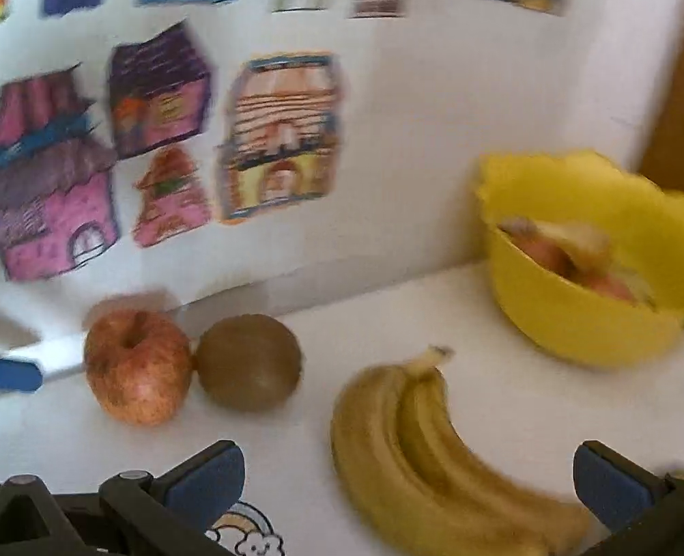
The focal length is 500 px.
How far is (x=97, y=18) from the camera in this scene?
20.5 cm

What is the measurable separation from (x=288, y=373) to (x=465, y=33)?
0.260 m

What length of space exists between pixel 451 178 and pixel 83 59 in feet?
0.954

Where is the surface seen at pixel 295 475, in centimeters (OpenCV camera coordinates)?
(-2.7, 10.7, 26.5)

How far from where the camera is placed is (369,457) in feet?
0.790

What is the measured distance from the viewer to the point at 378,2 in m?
0.281

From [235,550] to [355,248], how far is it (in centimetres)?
23.7

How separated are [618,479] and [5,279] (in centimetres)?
29.8

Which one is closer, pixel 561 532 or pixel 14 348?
pixel 561 532

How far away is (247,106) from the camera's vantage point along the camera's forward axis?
0.920ft

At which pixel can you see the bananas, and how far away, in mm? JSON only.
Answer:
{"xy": [444, 474], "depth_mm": 238}

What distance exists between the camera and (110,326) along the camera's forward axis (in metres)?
0.264

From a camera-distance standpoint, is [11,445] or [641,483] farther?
[11,445]

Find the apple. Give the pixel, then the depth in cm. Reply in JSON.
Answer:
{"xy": [137, 368], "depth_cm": 25.0}

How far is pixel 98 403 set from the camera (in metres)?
0.286

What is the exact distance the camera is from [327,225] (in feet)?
1.180

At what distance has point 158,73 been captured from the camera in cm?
23.9

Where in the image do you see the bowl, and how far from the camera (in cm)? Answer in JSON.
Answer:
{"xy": [601, 262], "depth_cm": 31.2}

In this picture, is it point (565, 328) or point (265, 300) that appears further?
point (265, 300)

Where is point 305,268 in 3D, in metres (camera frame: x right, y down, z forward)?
(-0.027, -0.007, 0.371)
